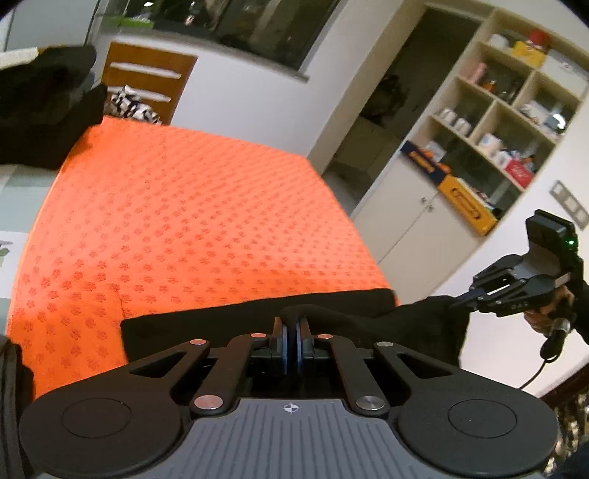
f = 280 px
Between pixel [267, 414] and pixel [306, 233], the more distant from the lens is pixel [306, 233].
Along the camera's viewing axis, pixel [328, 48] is 5.2 feet out.
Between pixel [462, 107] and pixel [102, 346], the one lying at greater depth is pixel [462, 107].
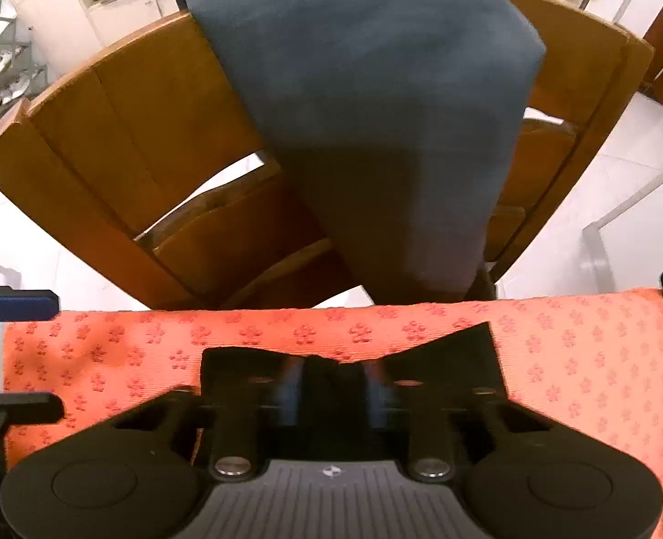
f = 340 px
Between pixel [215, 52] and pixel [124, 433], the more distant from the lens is pixel [215, 52].
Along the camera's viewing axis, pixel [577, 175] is 0.9 feet out.
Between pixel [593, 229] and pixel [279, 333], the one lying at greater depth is pixel [593, 229].
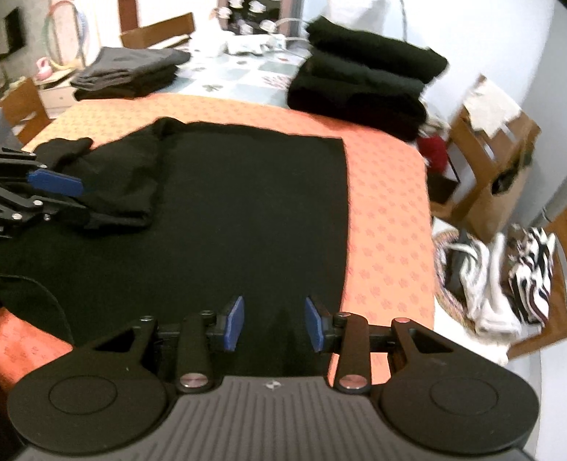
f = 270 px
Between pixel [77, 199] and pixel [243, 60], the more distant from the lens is pixel [243, 60].
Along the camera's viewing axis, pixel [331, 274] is 0.9 feet out.
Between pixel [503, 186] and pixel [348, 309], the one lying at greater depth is pixel [503, 186].
